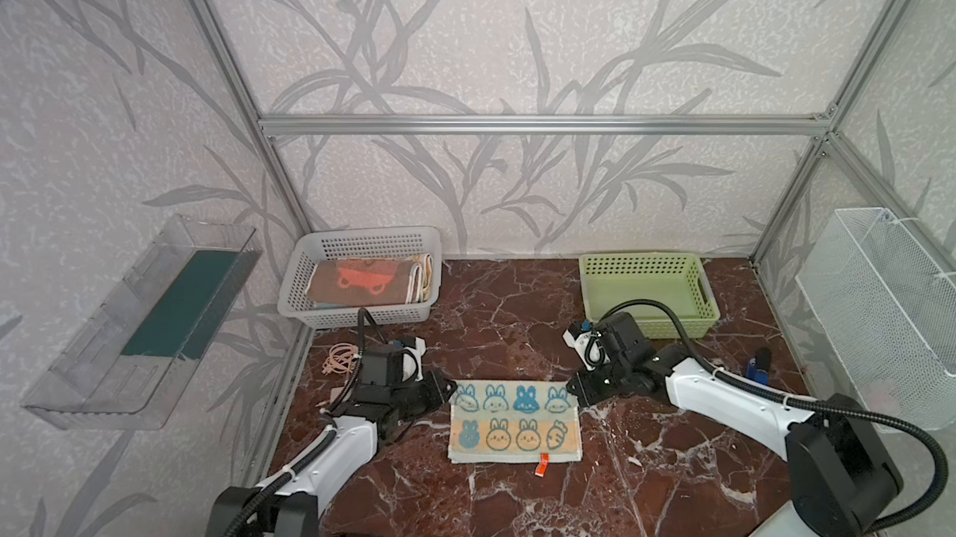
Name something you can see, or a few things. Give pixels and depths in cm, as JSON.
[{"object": "red orange towel in basket", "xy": [351, 281], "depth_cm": 110.8}, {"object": "orange rabbit pattern towel", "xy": [421, 283], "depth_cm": 110.3}, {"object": "white wire mesh basket", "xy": [934, 367], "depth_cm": 61.7}]
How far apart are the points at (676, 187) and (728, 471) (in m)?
0.654
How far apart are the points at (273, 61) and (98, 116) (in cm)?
34.6
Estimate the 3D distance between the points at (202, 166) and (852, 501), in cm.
108.1
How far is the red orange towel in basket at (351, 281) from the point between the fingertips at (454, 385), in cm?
40.6
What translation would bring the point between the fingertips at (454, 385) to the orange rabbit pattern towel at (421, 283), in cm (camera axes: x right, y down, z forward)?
-10.9, -20.8, 20.2
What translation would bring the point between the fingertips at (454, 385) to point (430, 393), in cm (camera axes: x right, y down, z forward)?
-2.7, -0.5, -10.0
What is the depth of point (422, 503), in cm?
84.6
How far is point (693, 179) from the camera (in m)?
1.109
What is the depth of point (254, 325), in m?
0.997
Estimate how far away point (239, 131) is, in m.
0.941
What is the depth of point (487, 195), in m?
1.145
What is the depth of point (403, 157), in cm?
105.6
